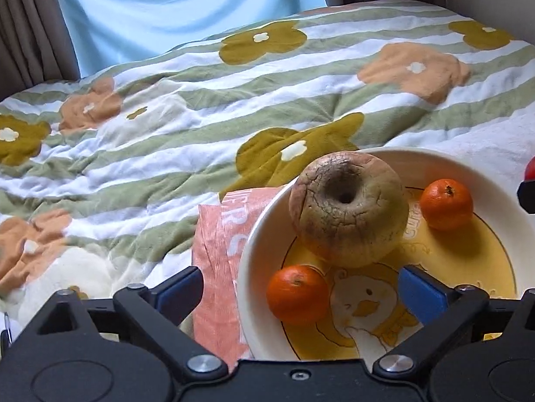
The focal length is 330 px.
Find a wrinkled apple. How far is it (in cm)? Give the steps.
Position in the image: (349, 206)
Endpoints: (323, 156), (375, 261)
Span in pixels = √((375 − 323)² + (261 − 156)²) = 117 px
Actual span ≈ 6.9 cm
Distance from the camera = focal length × actual span / span in pixels = 330 × 6.9 / 117 = 19.5 cm
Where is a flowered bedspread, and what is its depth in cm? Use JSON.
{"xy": [85, 181], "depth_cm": 64.9}
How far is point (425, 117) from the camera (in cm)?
61.6
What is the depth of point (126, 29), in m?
1.120
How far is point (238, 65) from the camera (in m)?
0.837
